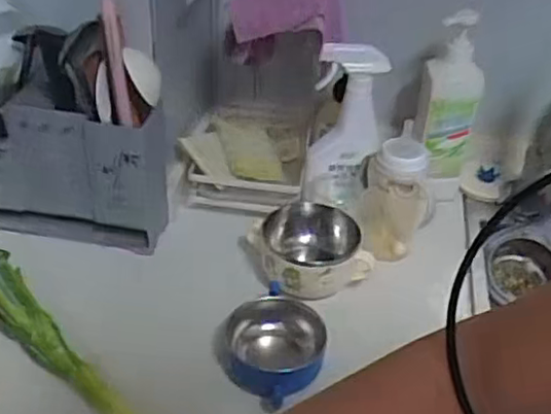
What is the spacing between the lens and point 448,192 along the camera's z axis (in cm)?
103.7

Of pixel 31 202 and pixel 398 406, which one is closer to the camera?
pixel 398 406

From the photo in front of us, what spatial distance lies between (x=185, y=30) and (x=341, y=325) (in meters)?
0.529

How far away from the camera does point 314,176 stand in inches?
37.40

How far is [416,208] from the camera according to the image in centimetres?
86.7

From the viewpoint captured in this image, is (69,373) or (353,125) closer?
(69,373)

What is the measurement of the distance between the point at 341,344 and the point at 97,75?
0.488m

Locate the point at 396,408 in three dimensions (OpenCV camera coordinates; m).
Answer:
(0.079, 0.130, 0.433)

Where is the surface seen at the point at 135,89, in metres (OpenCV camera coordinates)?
(-0.164, -0.138, 0.817)

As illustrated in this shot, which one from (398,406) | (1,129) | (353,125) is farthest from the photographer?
(353,125)

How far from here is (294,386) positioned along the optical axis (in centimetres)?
69.8

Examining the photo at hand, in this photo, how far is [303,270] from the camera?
792mm

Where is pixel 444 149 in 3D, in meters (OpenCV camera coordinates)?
(0.245, -0.081, 0.979)

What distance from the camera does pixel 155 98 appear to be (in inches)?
31.77

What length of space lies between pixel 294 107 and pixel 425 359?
28.44 inches

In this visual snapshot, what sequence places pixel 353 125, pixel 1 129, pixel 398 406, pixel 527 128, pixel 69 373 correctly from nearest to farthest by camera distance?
pixel 398 406 < pixel 69 373 < pixel 1 129 < pixel 353 125 < pixel 527 128

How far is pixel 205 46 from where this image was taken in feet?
3.790

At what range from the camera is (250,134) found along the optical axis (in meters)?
1.064

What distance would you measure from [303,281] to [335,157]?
0.218 meters

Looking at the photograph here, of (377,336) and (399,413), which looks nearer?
(399,413)

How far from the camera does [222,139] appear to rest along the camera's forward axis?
101.2cm

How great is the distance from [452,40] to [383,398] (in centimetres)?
61.8

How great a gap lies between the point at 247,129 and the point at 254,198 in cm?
17.2
